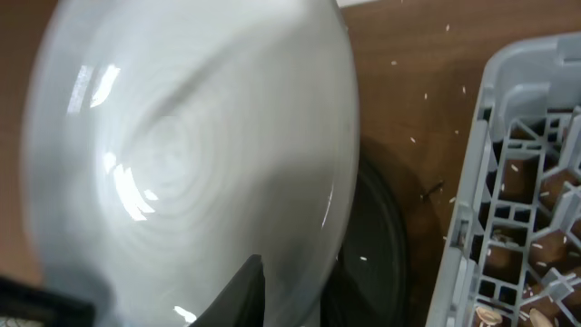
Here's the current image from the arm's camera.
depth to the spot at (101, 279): 14.6 cm
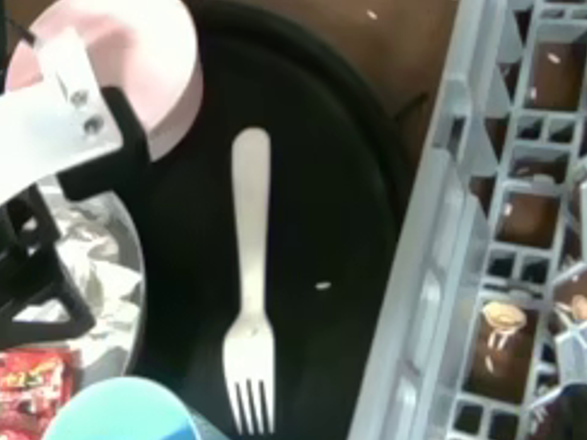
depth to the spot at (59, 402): 40.9 cm
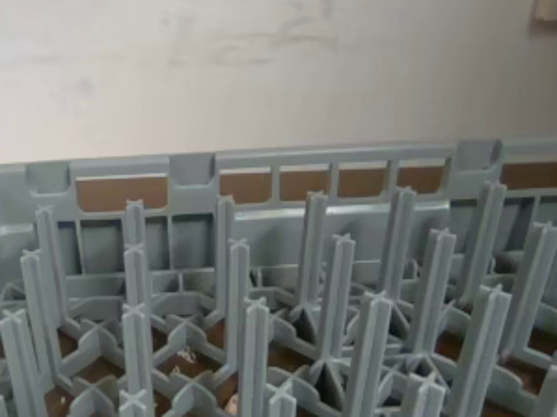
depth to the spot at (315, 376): 35.4 cm
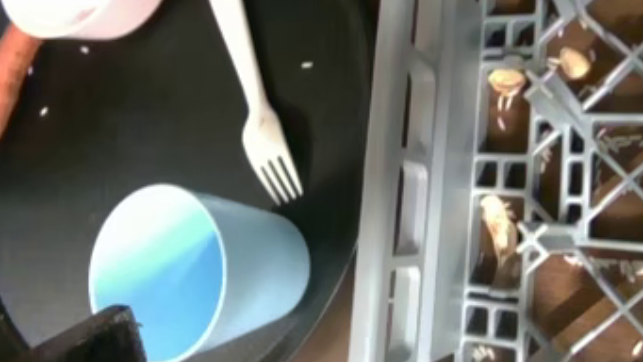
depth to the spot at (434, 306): 25.8 cm
